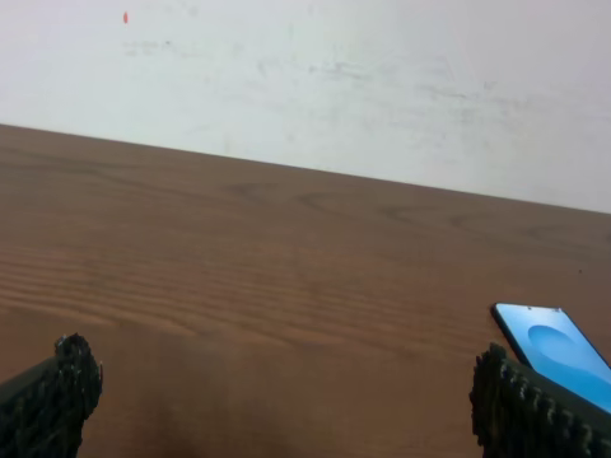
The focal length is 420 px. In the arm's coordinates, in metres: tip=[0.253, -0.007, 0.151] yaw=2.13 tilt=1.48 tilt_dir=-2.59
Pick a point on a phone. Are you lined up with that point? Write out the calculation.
Phone: at (550, 344)
Going straight down, the gripper lands: below the picture
Gap right in the picture ≈ 0.260 m
Gap up in the picture ≈ 0.193 m
Picture right, in the arm's axes = (cos(yaw), sin(yaw)) = (cos(2.13), sin(2.13)) = (-0.531, 0.848)
Picture up, in the arm's axes = (-sin(yaw), cos(yaw)) = (-0.848, -0.531)
Move = gap right × picture right + gap up × picture up = 0.260 × (-0.531, 0.848) + 0.193 × (-0.848, -0.531) = (-0.302, 0.118) m
Goal = tip + move = (0.253, -0.007) + (-0.302, 0.118) = (-0.049, 0.111) m
Distance to move = √((-0.302)² + 0.118²) = 0.324 m
Lined up (within 0.02 m)? 0.324 ≥ 0.02, so no
